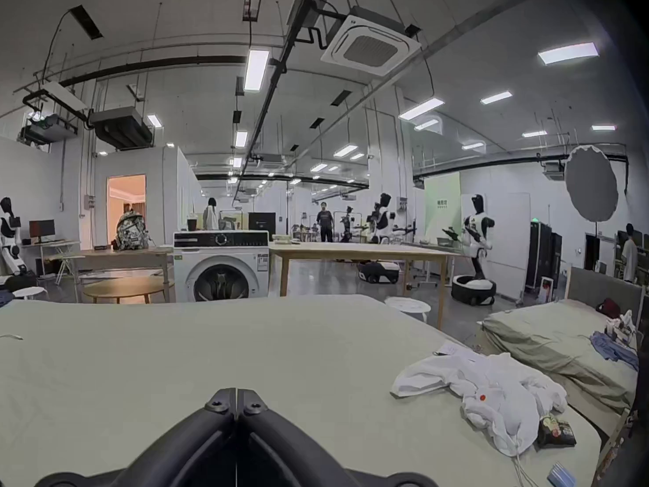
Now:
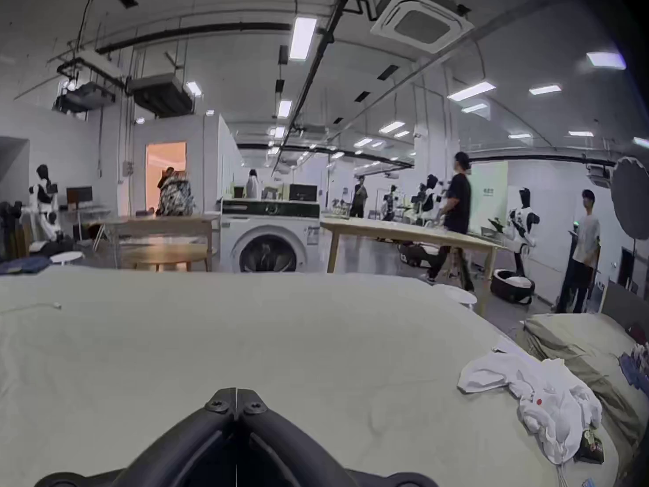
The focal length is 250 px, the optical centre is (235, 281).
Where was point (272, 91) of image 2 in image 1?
[230, 122]
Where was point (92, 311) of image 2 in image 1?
[51, 342]
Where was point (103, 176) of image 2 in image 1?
[65, 209]
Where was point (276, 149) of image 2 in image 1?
[235, 179]
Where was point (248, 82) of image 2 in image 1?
[207, 113]
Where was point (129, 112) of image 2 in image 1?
[90, 145]
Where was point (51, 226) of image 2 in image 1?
[14, 260]
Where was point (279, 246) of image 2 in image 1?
[232, 275]
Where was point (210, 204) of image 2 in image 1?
[170, 235]
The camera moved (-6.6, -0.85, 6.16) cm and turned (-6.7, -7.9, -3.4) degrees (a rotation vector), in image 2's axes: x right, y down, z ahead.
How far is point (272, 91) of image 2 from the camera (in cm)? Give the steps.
In image 1: (230, 122)
Lens distortion: too large to triangulate
Estimated depth ≈ 697.3 cm
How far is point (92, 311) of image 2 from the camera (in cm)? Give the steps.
In image 1: (51, 342)
Lens distortion: too large to triangulate
Estimated depth ≈ 60.8 cm
